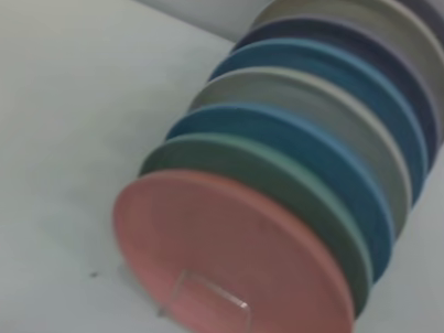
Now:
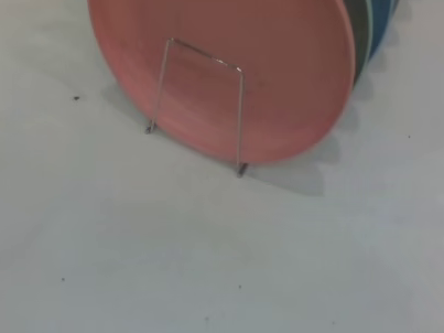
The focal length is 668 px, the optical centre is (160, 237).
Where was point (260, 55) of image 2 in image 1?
[268, 291]
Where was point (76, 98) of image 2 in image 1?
[95, 276]
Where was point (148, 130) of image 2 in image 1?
[159, 314]
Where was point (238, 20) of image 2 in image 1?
[250, 264]
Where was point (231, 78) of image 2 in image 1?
[241, 296]
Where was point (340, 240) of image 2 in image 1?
out of view
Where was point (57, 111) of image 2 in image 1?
[76, 290]
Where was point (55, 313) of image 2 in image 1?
out of view
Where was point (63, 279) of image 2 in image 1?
out of view
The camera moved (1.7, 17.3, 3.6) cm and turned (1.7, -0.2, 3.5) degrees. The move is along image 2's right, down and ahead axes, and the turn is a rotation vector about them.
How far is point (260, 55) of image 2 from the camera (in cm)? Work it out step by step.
Match in image 1: (268, 291)
Lens distortion: small
With the camera's turn undone = (268, 291) rotated by (-1.7, 0.2, -3.5) degrees = (274, 304)
Parallax in y = 304 - 55 = 249 px
Pixels from centre = 304 - 237 = 67 px
Depth = (focal length · move down - pixels from centre · move ahead) / parallax = (668 · 17.3 - 67 · 3.6) / 249 = (11556.4 - 241.2) / 249 = 11315.2 / 249 = 45.4 cm
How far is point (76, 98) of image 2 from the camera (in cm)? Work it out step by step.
Match in image 1: (95, 276)
Lens distortion: small
With the camera's turn undone = (95, 276) rotated by (-1.7, 0.2, -3.5) degrees = (100, 300)
Parallax in y = 300 - 98 = 202 px
Pixels from centre = 300 - 237 = 63 px
Depth = (focal length · move down - pixels from centre · move ahead) / parallax = (668 · 17.3 - 63 · 3.6) / 202 = (11556.4 - 226.8) / 202 = 11329.6 / 202 = 56.1 cm
